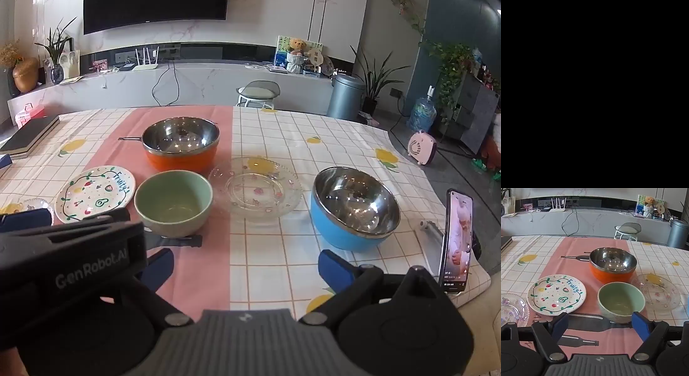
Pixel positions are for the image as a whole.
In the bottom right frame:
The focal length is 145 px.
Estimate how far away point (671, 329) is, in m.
0.089
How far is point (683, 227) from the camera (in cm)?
142.5
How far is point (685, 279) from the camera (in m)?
0.449
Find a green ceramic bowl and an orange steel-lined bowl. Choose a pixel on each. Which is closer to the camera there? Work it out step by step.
Green ceramic bowl: at (621, 301), depth ≈ 32.3 cm
Orange steel-lined bowl: at (612, 264), depth ≈ 39.5 cm
Compare the depths: 32.3 < 39.5
Closer to the camera: green ceramic bowl
